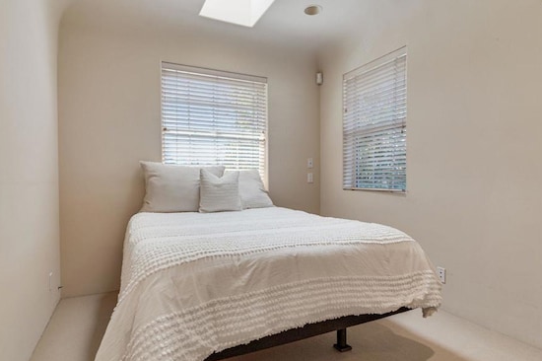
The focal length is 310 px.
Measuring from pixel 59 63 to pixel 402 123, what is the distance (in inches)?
118

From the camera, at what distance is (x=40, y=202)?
202cm

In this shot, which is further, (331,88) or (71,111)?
(331,88)

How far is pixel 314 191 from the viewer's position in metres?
3.71

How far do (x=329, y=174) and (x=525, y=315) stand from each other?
213 centimetres

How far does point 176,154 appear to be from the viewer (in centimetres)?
309

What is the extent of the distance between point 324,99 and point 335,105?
0.23 m

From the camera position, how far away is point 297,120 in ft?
11.9

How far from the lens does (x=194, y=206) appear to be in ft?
8.97

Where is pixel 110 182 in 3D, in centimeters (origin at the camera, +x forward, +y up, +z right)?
(278, -2, -145)

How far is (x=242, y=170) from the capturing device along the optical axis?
10.8 feet

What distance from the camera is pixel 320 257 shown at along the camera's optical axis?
1397mm

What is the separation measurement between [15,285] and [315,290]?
147 cm

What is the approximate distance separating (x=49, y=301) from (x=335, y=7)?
3.30m

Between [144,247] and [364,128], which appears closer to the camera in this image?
[144,247]

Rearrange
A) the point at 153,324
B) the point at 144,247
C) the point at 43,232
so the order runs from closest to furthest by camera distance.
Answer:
the point at 153,324 < the point at 144,247 < the point at 43,232

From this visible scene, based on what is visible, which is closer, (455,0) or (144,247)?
(144,247)

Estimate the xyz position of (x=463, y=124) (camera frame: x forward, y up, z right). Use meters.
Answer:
(2.16, 0.39, 1.36)

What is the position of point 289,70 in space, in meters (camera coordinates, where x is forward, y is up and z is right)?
(3.55, 1.28, 0.21)

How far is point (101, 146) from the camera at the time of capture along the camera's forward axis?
275cm

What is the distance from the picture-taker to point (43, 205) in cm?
210

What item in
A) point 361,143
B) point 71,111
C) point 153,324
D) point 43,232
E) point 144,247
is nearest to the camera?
point 153,324

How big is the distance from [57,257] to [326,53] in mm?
3354
